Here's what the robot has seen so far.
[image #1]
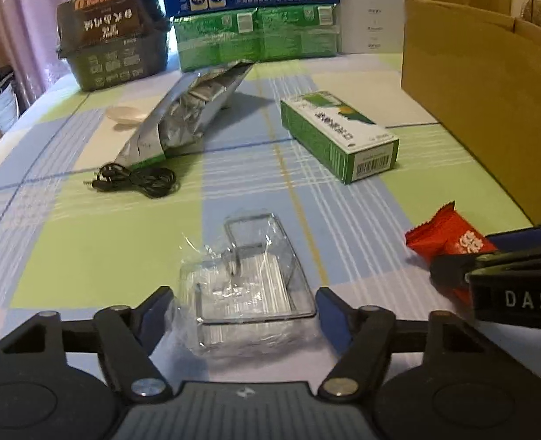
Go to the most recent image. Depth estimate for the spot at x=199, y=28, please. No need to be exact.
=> 44 cm
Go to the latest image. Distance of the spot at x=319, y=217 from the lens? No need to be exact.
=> 23 cm
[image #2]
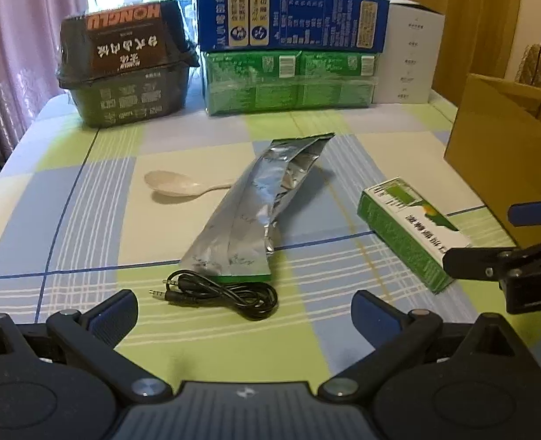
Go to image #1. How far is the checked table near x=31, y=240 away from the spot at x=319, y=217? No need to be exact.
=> 24 cm
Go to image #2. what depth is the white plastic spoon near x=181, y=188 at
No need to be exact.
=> 33 cm
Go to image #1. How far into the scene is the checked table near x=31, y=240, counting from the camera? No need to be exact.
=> 23 cm
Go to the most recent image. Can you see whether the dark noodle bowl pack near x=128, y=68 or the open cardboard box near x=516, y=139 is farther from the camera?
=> The dark noodle bowl pack
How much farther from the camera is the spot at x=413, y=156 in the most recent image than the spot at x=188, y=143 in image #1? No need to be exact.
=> 11 cm
